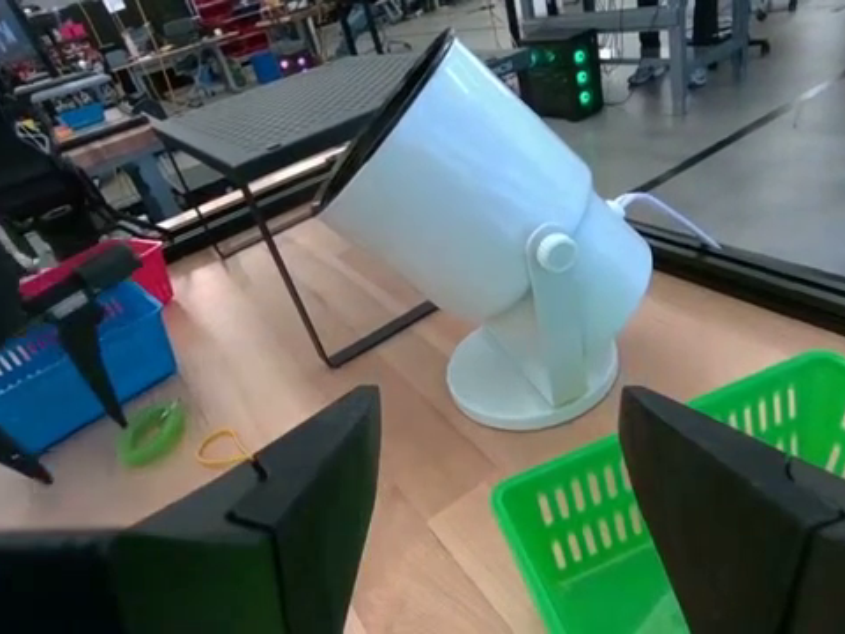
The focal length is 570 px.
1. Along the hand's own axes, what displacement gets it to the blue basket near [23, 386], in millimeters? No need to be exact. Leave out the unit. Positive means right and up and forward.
-298, -121, 241
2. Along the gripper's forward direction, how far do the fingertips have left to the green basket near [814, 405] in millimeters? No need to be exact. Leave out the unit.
112
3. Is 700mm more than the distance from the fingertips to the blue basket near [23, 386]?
yes
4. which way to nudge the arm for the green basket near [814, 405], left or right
right
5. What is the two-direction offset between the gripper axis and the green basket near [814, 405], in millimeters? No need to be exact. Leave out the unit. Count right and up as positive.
138, -62
